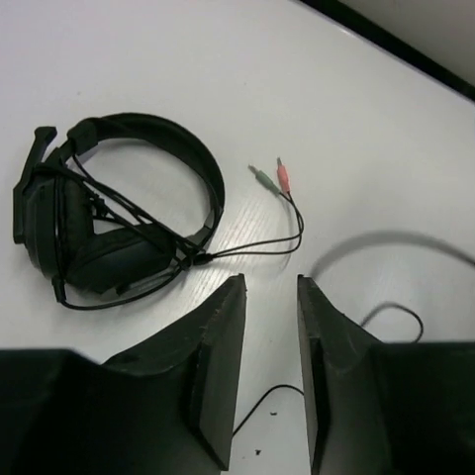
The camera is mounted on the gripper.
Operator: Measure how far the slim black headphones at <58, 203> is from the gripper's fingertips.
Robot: The gap is 233 mm.
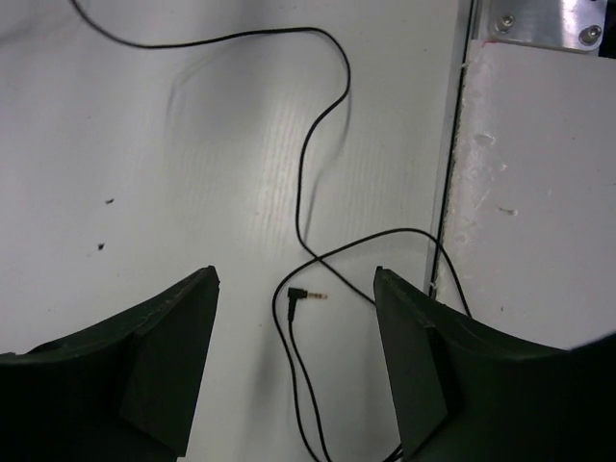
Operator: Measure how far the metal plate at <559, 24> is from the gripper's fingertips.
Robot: The gap is 274 mm.
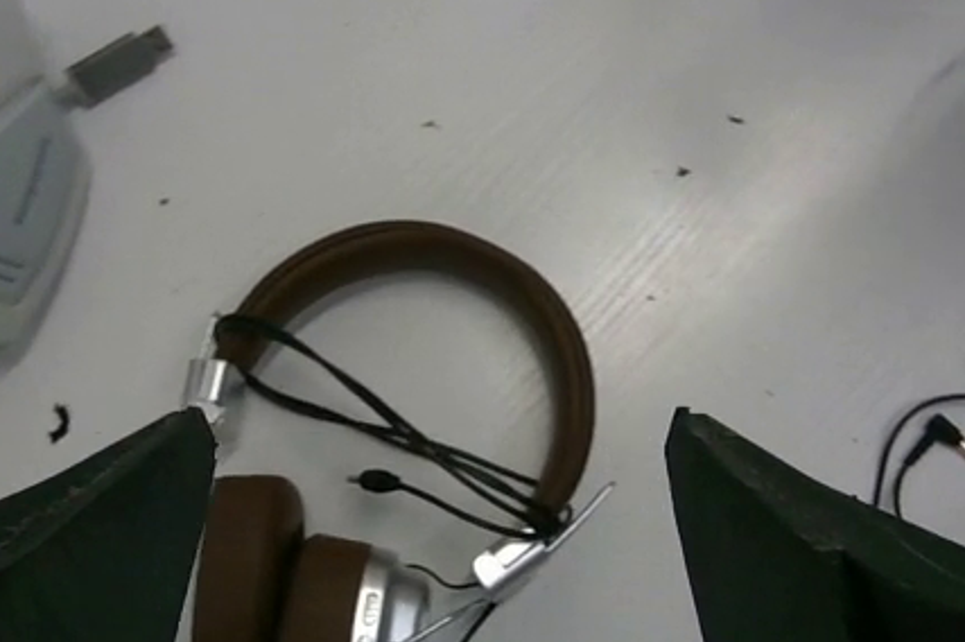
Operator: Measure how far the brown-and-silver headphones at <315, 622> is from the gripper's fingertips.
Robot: The gap is 162 mm.
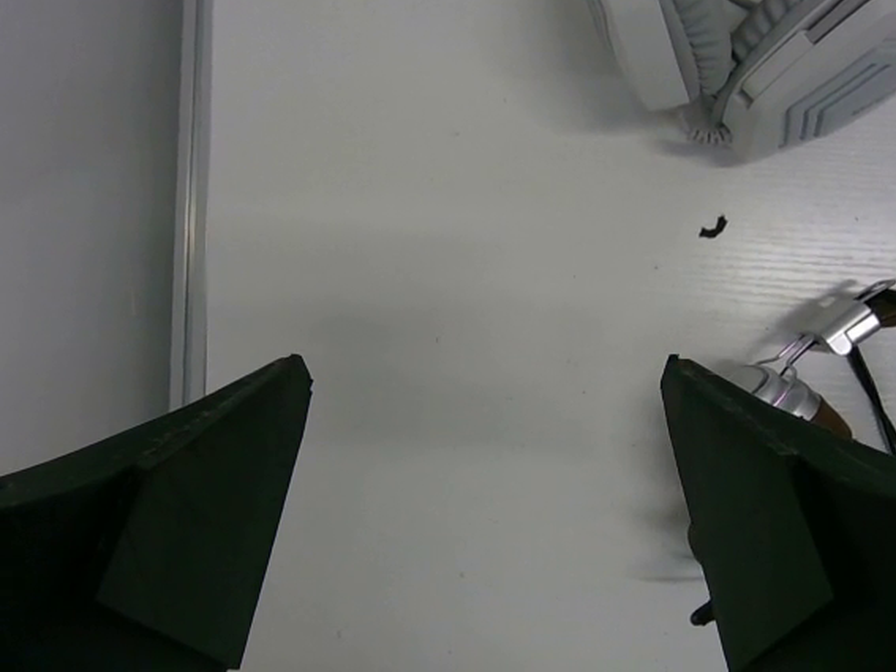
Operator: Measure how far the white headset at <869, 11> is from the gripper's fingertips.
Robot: The gap is 211 mm.
